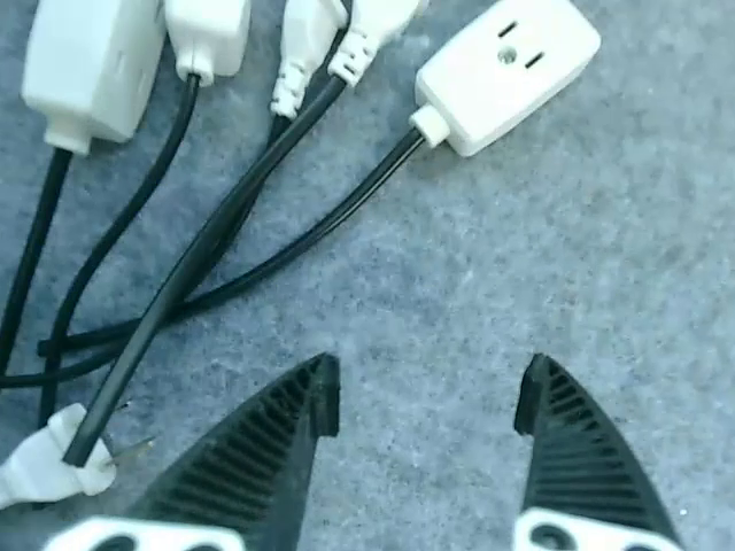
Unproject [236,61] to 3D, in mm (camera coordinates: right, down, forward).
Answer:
(-42, -62, 151)

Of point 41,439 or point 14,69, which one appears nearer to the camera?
point 41,439

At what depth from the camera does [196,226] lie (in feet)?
0.514

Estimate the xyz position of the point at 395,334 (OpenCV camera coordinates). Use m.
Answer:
(0.005, 0.018, 0.155)

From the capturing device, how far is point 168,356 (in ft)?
0.496

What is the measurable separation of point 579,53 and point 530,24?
0.052ft

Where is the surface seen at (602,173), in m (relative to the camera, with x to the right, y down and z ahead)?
(0.070, -0.032, 0.164)

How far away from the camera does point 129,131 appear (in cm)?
15.2

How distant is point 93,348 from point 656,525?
0.472 feet

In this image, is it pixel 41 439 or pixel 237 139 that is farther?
pixel 237 139

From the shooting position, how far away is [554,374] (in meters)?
0.115

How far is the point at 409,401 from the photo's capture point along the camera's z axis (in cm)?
15.3

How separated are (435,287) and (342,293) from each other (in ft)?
0.093

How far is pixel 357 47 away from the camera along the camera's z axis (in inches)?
6.14

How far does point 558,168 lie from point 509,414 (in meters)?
0.078

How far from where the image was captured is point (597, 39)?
0.479 feet

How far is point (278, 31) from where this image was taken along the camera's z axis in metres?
0.164

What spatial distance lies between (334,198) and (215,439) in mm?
85

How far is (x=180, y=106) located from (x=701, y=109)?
0.531 feet

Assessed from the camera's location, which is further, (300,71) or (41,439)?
(300,71)

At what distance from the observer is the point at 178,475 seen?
0.285ft
